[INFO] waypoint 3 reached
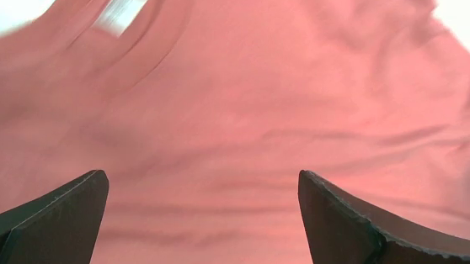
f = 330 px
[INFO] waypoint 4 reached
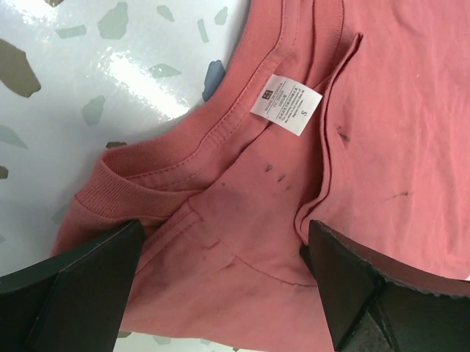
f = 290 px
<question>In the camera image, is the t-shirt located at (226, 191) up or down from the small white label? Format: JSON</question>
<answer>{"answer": "down"}</answer>
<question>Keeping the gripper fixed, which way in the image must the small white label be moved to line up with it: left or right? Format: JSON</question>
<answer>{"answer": "left"}</answer>
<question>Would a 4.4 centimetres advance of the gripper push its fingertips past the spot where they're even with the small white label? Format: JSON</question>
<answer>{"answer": false}</answer>
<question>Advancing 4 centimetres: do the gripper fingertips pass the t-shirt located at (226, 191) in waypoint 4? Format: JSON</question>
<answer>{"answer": true}</answer>
